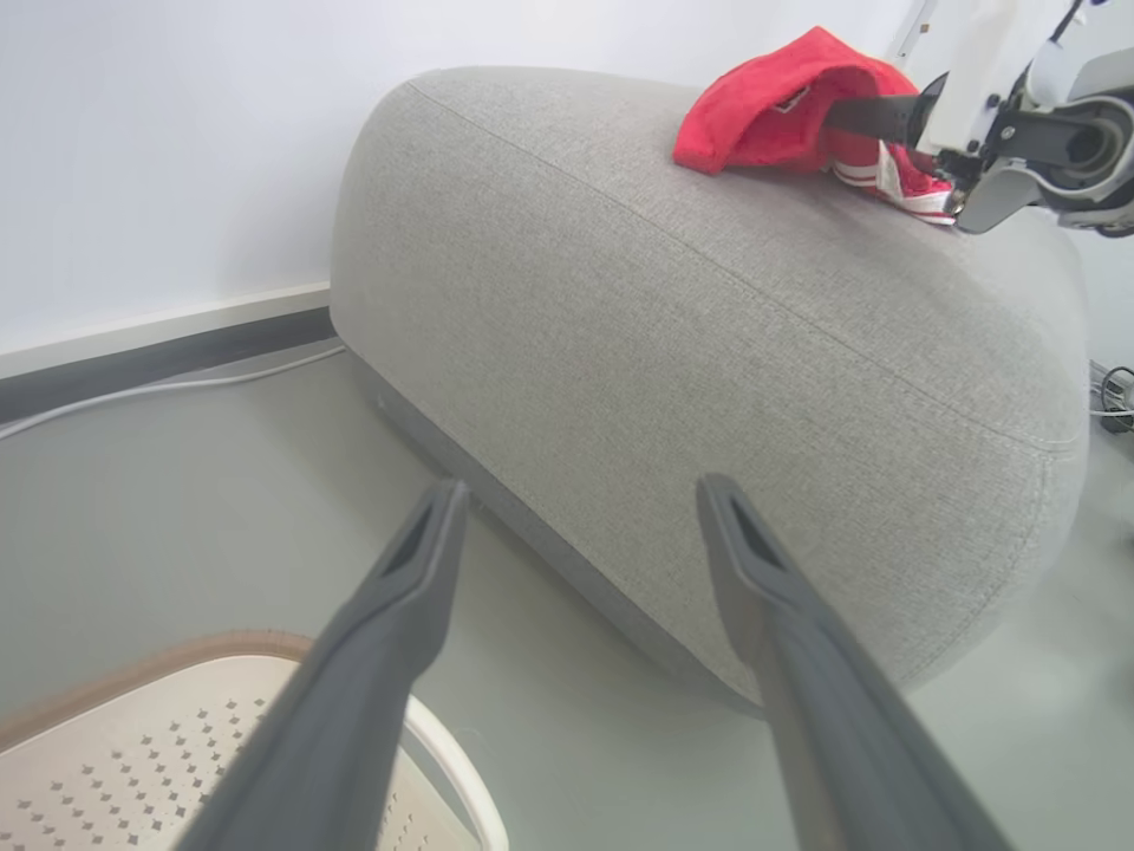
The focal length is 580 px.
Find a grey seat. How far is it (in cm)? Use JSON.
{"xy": [722, 331], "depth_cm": 30.8}
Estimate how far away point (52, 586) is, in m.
0.383
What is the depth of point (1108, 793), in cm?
53.1
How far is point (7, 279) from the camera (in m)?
0.431
